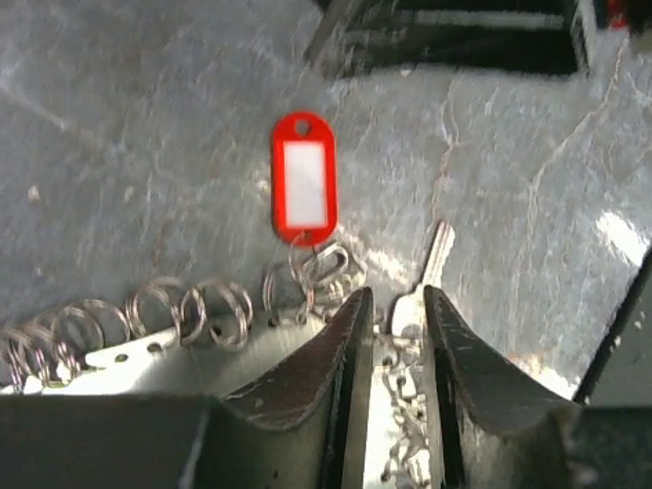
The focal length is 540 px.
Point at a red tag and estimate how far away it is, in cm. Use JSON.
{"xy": [303, 176], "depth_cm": 19.4}
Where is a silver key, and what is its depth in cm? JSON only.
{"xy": [431, 254], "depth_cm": 21.7}
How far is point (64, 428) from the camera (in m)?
0.03
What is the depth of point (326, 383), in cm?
8.4
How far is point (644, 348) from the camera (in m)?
0.26
